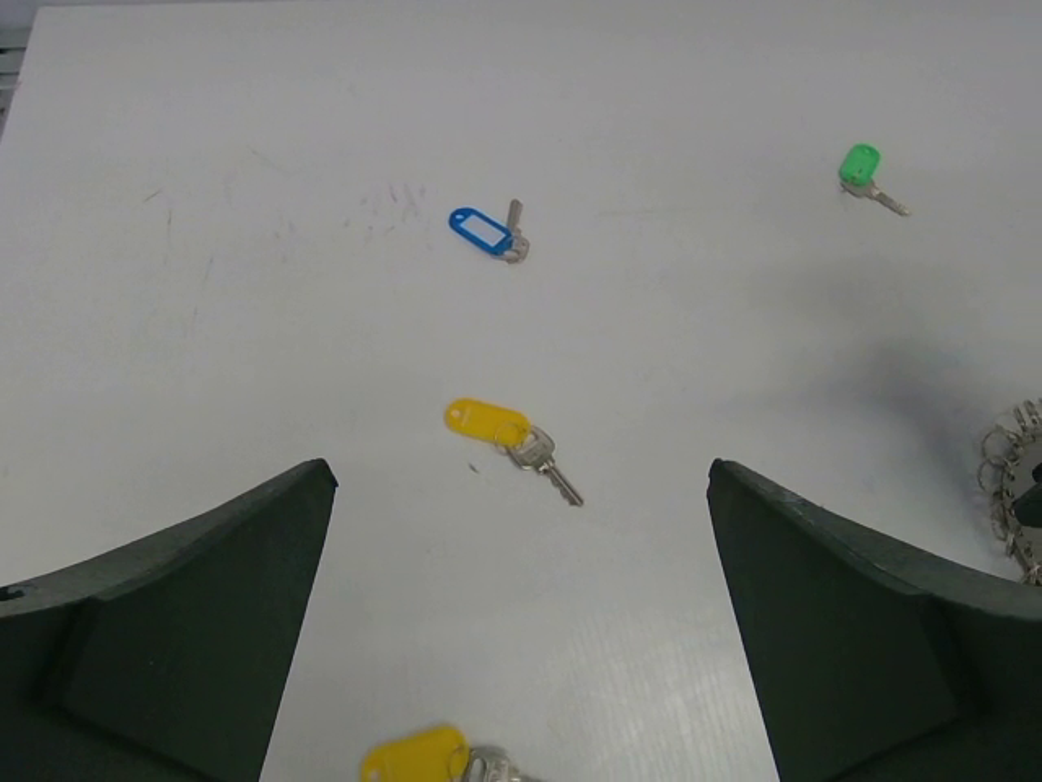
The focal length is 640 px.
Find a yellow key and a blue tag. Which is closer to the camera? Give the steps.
Yellow key: at (432, 756), depth ≈ 28.6 cm
Blue tag: at (476, 227), depth ≈ 42.1 cm
Compare the depths: 28.6 < 42.1
Closer: yellow key
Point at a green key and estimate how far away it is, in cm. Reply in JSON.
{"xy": [858, 166], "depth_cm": 47.0}
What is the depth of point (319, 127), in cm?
45.6
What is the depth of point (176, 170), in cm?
42.9
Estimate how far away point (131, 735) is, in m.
0.075
